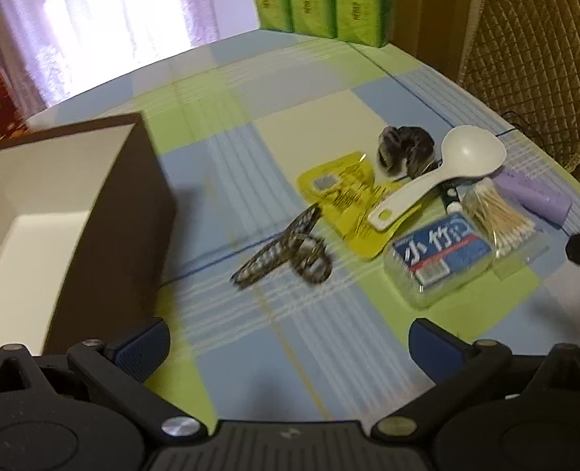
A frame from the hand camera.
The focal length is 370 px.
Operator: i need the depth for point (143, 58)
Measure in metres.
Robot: 1.31
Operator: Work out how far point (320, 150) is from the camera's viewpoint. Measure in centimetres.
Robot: 40
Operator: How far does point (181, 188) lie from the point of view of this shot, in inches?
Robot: 15
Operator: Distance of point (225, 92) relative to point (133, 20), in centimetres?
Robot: 106
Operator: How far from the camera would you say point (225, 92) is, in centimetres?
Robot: 49
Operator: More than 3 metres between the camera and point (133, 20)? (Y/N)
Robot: N
